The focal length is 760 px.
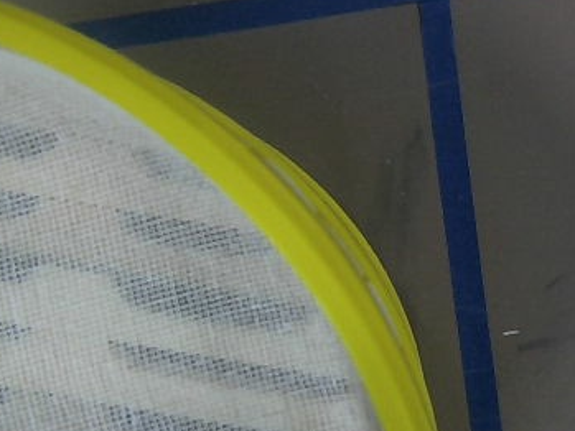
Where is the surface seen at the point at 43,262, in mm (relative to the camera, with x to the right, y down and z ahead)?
(-51, 10, 166)

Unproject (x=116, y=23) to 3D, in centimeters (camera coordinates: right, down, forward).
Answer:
(-5.4, -6.1, 25.8)

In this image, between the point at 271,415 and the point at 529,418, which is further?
the point at 529,418

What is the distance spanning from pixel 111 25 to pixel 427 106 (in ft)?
0.34

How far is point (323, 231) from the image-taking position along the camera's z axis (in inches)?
5.01

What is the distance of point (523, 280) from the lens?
23.8cm

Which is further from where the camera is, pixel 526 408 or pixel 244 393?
pixel 526 408

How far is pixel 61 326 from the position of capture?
16.7cm

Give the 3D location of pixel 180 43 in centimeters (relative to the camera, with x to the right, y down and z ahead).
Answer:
(-3.4, -5.5, 25.5)

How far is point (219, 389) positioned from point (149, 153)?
0.166ft

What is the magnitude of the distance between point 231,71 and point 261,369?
0.12 metres

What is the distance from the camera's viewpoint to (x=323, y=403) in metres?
0.15

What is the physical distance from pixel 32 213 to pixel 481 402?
0.492 feet

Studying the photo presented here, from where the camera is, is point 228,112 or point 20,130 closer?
point 20,130

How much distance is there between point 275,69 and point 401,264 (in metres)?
0.07

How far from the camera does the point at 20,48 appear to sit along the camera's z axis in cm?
13.0

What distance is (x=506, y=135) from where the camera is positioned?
0.24m

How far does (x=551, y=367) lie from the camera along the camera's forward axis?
0.774 feet

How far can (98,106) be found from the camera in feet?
0.51

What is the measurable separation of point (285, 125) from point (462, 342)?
9.1 centimetres

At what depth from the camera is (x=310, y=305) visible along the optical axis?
0.15 metres
